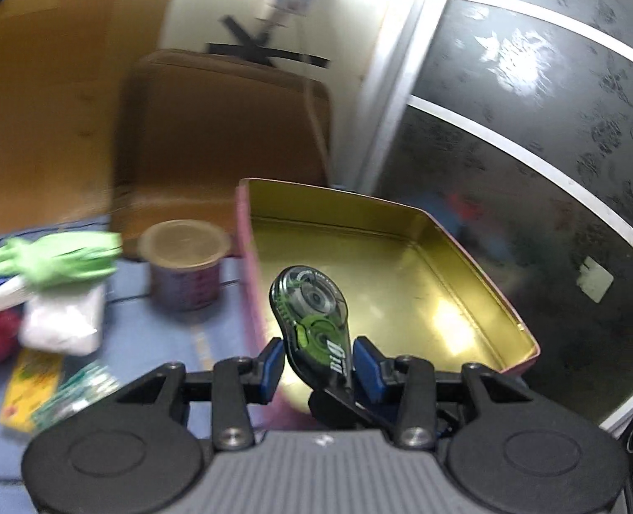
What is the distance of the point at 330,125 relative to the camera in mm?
540

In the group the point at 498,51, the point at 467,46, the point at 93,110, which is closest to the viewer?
the point at 93,110

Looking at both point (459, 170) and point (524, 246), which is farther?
point (459, 170)

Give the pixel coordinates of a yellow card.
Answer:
(30, 382)

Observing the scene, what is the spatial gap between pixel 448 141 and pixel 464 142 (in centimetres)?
3.4

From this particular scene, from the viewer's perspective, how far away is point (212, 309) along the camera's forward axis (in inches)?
11.15

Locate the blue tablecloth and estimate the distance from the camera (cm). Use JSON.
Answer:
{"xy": [209, 336], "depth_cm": 25.5}

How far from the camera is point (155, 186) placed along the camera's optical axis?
16.21 inches

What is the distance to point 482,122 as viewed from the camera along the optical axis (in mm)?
446

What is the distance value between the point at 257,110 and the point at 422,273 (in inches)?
14.16

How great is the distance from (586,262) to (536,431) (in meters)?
0.472

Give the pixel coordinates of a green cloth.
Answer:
[55,258]

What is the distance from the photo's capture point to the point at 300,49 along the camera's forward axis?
1.498 feet

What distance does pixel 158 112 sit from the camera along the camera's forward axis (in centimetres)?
36.3

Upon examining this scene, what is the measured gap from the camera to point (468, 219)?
50.5cm

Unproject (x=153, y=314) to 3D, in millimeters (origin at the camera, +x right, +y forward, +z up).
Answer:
(-153, 256, -52)

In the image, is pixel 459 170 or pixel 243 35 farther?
pixel 459 170

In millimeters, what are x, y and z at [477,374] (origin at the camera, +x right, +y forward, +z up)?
(51, 82, -37)

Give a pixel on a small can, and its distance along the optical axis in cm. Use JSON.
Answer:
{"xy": [184, 270], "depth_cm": 24.9}

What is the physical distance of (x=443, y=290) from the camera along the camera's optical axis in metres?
0.428

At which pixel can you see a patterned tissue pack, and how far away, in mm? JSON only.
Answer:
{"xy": [76, 398], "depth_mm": 140}

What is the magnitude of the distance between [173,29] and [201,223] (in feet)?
1.008

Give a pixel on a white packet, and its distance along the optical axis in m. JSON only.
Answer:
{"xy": [64, 320], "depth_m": 0.175}
